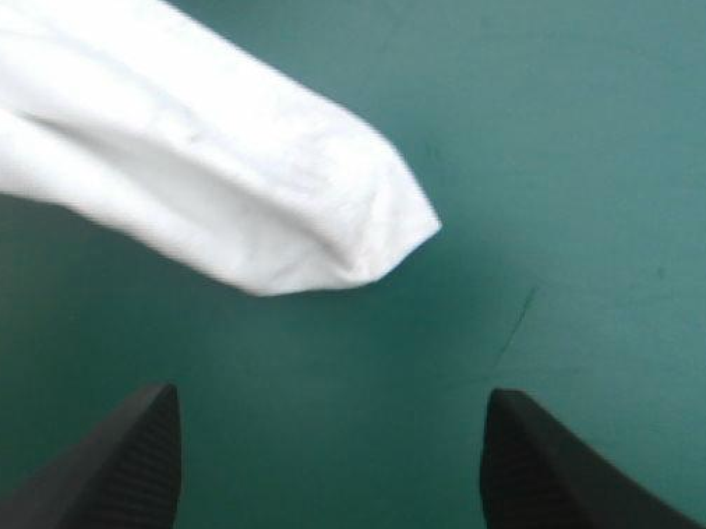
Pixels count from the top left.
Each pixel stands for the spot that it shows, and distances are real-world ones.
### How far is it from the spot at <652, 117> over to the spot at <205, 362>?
15.0 centimeters.

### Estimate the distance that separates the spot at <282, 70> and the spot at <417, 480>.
13.1 centimeters.

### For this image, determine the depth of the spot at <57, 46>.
20.1 centimeters.

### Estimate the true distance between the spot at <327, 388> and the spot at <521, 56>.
11.4 centimeters.

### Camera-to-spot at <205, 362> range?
21.4 centimeters.

